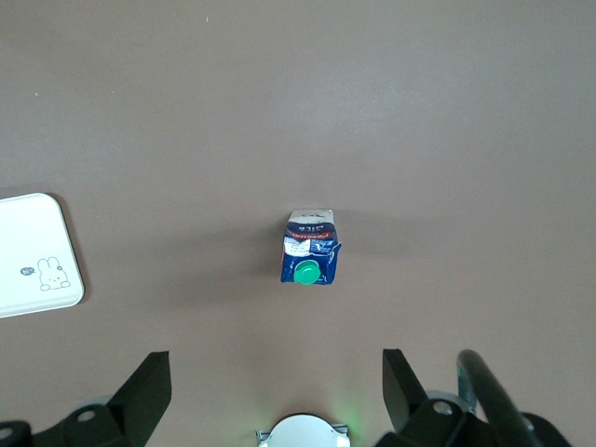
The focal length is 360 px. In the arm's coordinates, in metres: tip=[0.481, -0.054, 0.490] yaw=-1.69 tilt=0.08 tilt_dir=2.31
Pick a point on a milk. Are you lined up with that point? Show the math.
Milk: pixel (311, 247)
Where the gripper would land: (304, 217)
Gap right in the image ≈ 0.012 m
Gap up in the image ≈ -0.020 m
Image right, in the arm's axes = (cos(yaw), sin(yaw)) = (cos(-1.69), sin(-1.69)) = (-0.119, -0.993)
Image up, in the arm's axes = (-sin(yaw), cos(yaw)) = (0.993, -0.119)
Move = gap right * image right + gap up * image up = 0.012 * (-0.119, -0.993) + (-0.020) * (0.993, -0.119) = (-0.021, -0.010) m
Goal = tip + move = (0.481, -0.054) + (-0.021, -0.010) = (0.460, -0.064) m
Length of the move = sqrt((-0.021)^2 + (-0.010)^2) = 0.023 m
Lined up (within 0.02 m)? 0.023 >= 0.02, so no
